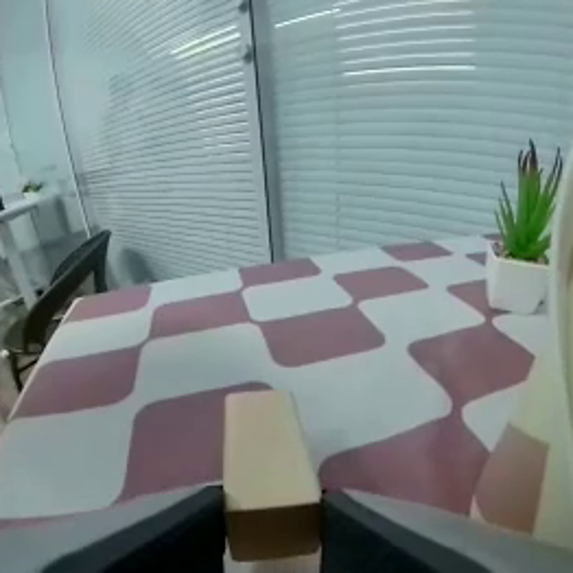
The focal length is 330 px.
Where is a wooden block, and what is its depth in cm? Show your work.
Position in the image: (267, 471)
Edge pixels: (224, 476), (316, 476)
Span in pixels = 316 - 224 = 92 px
Real span: about 3.3 cm
Distance = focal length * real span / span in pixels = 330 * 3.3 / 92 = 11.8 cm
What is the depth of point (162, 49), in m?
0.678
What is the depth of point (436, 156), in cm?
48.0
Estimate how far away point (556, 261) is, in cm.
6.5
